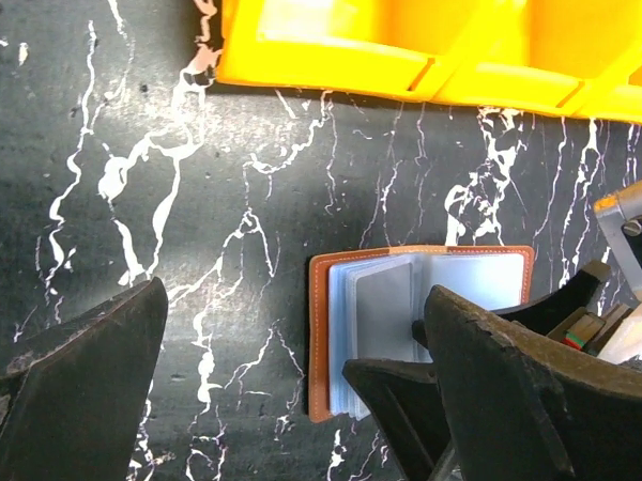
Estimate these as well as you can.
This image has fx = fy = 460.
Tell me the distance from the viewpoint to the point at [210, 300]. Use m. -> Roughly 0.247 m from the viewpoint.
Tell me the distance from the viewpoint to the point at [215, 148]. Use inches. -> 9.3 in or so.
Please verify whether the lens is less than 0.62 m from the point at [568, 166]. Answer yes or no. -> yes
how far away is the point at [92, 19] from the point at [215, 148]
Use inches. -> About 3.1 in.
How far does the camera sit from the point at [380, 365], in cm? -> The camera is 24.3 cm from the point at [380, 365].
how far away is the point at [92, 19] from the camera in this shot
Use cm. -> Around 20.1 cm.
